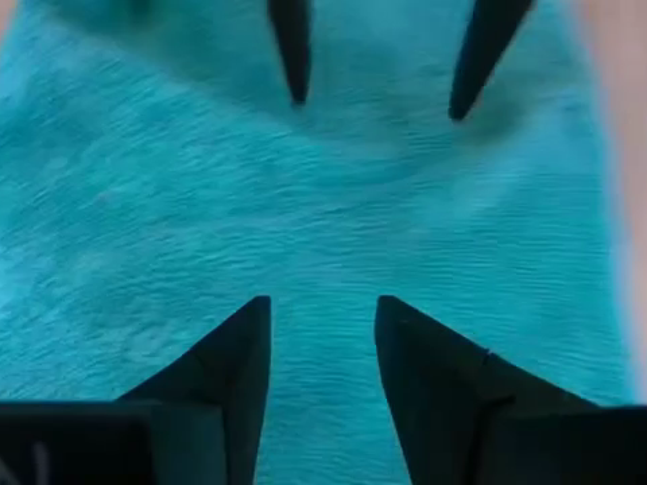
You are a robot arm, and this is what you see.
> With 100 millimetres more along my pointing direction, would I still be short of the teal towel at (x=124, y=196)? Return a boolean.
False
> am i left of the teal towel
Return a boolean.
False
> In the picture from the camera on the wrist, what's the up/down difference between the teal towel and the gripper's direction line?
Up: 17 millimetres.
